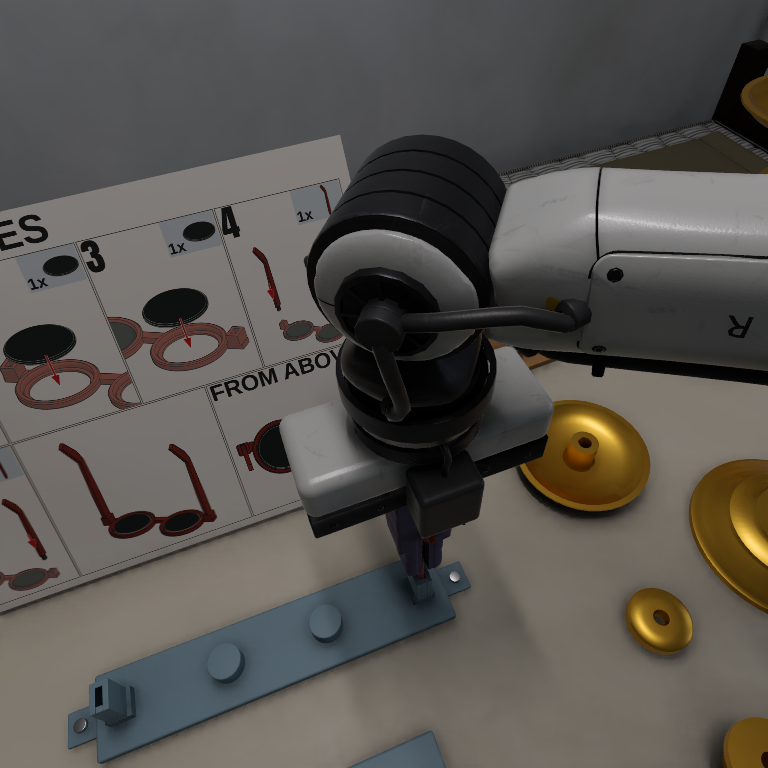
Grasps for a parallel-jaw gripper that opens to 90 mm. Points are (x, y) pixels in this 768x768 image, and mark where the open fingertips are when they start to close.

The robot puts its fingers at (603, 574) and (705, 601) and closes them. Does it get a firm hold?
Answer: No

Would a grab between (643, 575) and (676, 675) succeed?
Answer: Yes

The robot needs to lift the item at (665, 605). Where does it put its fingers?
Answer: [[620, 586], [694, 661]]

